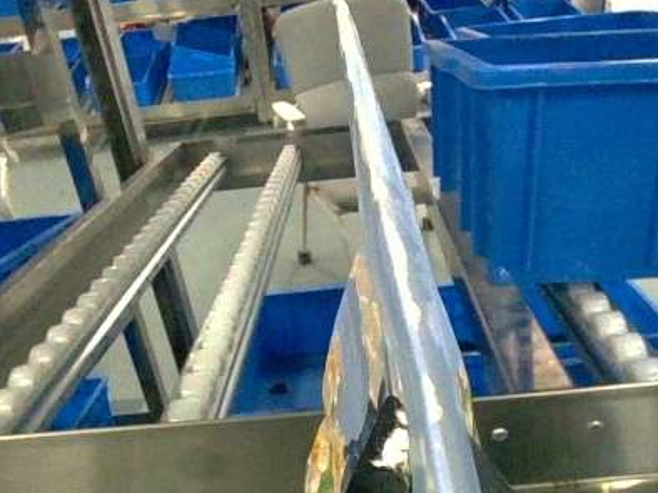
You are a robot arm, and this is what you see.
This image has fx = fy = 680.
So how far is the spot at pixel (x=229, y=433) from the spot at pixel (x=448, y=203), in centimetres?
About 41.9 centimetres.
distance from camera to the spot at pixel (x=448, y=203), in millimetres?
About 760 millimetres.
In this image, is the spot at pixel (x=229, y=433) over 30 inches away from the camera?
No.
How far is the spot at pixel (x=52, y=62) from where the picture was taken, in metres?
About 1.074 metres.
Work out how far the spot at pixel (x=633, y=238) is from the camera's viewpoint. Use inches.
About 21.2 inches.
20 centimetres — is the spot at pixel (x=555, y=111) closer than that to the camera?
No.
